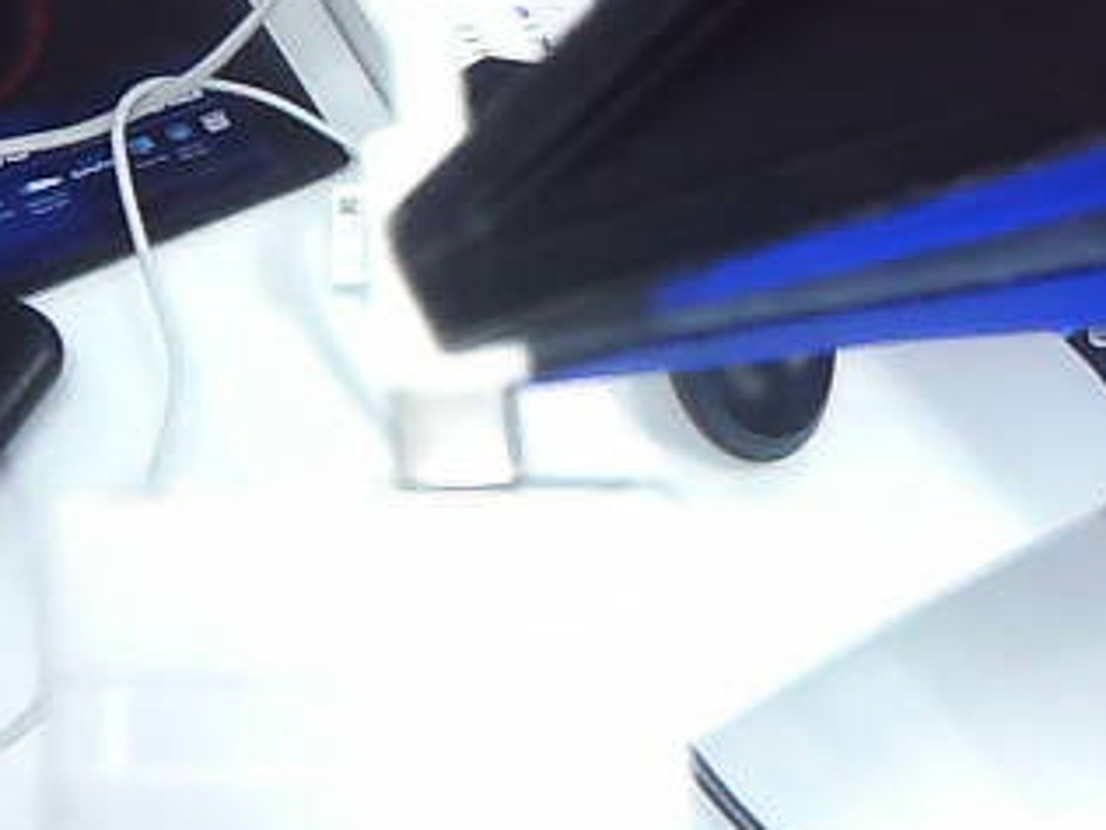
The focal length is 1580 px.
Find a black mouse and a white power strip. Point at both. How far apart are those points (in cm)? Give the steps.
Black mouse: pixel (757, 411), depth ~ 53.2 cm
White power strip: pixel (502, 15), depth ~ 58.4 cm
Difference in the image plane ~ 17.0 cm
Depth difference = 58.4 - 53.2 = 5.2 cm
Distance = sqrt(difference in the image plane**2 + depth difference**2) = sqrt(17.0**2 + 5.2**2) = 17.8 cm
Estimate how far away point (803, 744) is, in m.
0.520
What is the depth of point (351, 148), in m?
0.560
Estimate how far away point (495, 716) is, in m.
0.092
